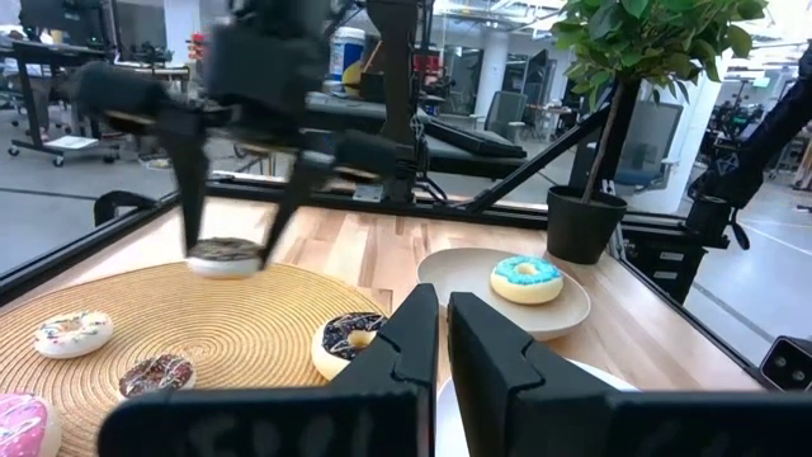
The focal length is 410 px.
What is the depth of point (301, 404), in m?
0.035
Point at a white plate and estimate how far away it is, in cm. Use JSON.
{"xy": [454, 268], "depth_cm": 58.4}
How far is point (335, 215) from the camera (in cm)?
80.9
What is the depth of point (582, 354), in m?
0.447
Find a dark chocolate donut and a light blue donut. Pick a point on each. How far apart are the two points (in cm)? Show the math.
Dark chocolate donut: at (353, 321), depth ≈ 36.8 cm
Light blue donut: at (505, 271), depth ≈ 51.2 cm
Offset in the image plane ≈ 17.3 cm
Depth offset = 51.2 − 36.8 = 14.4 cm
Distance = √(offset in the image plane² + depth offset²) = √(17.3² + 14.4²) = 22.5 cm
